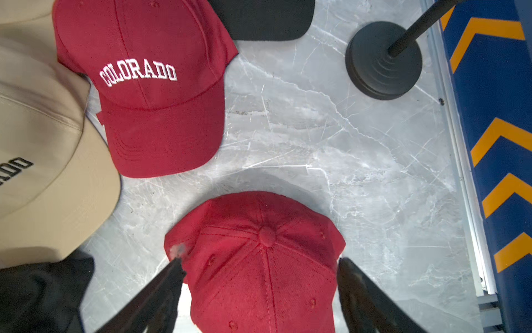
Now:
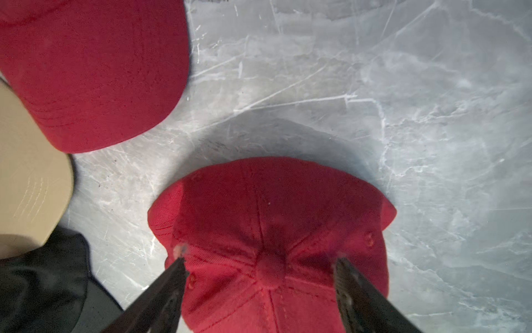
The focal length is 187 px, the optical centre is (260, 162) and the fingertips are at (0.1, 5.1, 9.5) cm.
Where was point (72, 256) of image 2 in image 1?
[78, 277]
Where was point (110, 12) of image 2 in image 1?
[191, 111]
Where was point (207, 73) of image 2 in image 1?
[230, 145]
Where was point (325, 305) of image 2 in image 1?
[298, 265]
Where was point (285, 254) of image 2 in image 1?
[275, 229]
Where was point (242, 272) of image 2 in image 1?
[250, 239]
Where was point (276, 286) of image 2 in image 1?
[270, 244]
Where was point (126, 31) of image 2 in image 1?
[196, 120]
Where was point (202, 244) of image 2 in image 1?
[225, 226]
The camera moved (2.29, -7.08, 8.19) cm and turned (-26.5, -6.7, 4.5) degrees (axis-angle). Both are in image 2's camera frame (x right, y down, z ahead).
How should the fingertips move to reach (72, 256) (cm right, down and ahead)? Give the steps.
In image 1: (78, 277)
Lens distortion: small
With the camera's turn undone = (78, 277) rotated by (26.5, 6.7, -4.5) degrees = (143, 183)
Disparity in y = 183 - 256 = -73 px
Pixels from centre = 183 - 162 = 21 px
Depth = (focal length * move down - pixels from centre * move ahead) / disparity = (187 * (-7.08) - 21 * 8.19) / (-73) = (-1323.96 - 171.99) / (-73) = -1495.95 / (-73) = 20.5 cm
Right of the camera ≈ -20.7 cm
Down from the camera ≈ 9.6 cm
From the fingertips = (right, down, depth) - fingertips = (-20.7, 9.6, 20.5) - (0.1, 5.1, 9.5) = (-20.8, 4.5, 11.0) cm
Is that point where the fingertips would close? no
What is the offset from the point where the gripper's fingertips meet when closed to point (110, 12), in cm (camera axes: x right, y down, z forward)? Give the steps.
In image 1: (191, 111)
Lens distortion: small
With the camera's turn undone = (191, 111) rotated by (26.5, 6.7, -4.5) degrees = (192, 8)
Disparity in x = 192 - 110 = 82 px
Pixels from centre = 192 - 260 = -68 px
Depth = (focal length * move right - pixels from centre * move ahead) / disparity = (187 * 2.29 - (-68) * 8.19) / 82 = (428.23 - (-556.92)) / 82 = 985.15 / 82 = 12.0 cm
Right of the camera ≈ -9.7 cm
Down from the camera ≈ -9.1 cm
From the fingertips = (right, down, depth) - fingertips = (-9.7, -9.1, 12.0) - (0.1, 5.1, 9.5) = (-9.8, -14.2, 2.5) cm
Is that point where the fingertips would close? no
